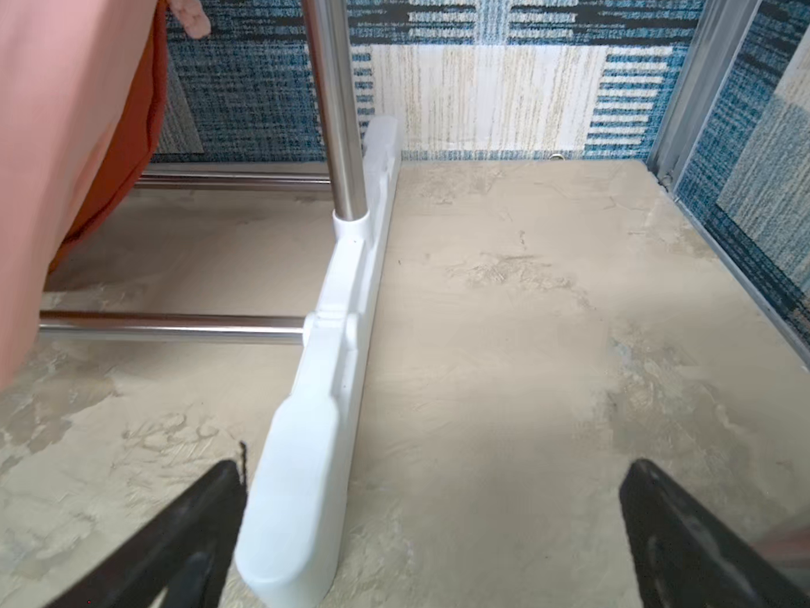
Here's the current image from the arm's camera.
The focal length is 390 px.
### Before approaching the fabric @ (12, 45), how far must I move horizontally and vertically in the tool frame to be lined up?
Left: 13.9 cm / up: 9.0 cm

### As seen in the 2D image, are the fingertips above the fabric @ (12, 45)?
No

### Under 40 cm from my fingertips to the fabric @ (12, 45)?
Yes

